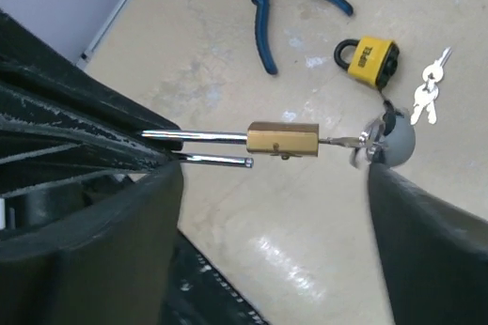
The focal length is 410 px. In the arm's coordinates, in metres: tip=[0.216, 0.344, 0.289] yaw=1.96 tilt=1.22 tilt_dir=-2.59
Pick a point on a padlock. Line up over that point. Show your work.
Padlock: pixel (370, 67)
Where the gripper would land: (399, 229)
Error right in the image ~ -0.006 m
Error up in the image ~ 0.153 m
Image right, in the arm's axes = (cos(yaw), sin(yaw)) = (cos(1.96), sin(1.96)) = (-0.379, 0.925)
Image up, in the arm's axes = (-sin(yaw), cos(yaw)) = (-0.925, -0.379)
Move = error right * image right + error up * image up = -0.006 * (-0.379, 0.925) + 0.153 * (-0.925, -0.379) = (-0.139, -0.064) m
Target = tip + move = (0.216, 0.344) + (-0.139, -0.064) = (0.077, 0.280) m
Distance to move = sqrt((-0.139)**2 + (-0.064)**2) = 0.153 m
Lined up to begin with (within 0.02 m)? 0.153 >= 0.02, so no
